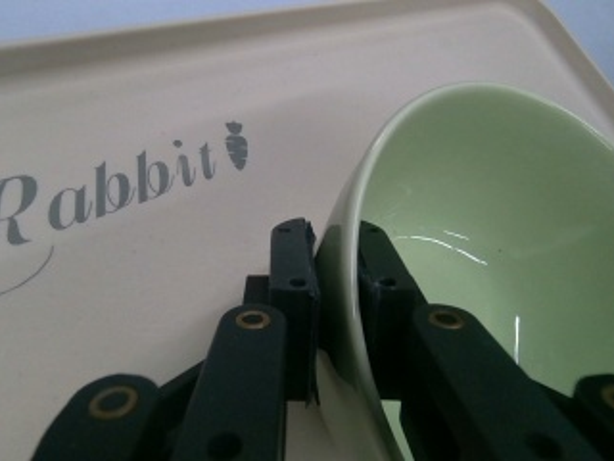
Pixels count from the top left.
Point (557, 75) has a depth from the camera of 10.9 inches.
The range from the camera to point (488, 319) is 5.9 inches.
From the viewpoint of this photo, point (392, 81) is 8.0 inches away.
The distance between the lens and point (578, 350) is 5.2 inches.
